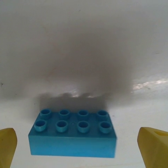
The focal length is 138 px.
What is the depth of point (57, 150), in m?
0.101
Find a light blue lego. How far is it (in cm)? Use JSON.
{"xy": [72, 134], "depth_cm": 9.8}
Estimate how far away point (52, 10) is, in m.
0.096
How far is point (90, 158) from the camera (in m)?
0.145
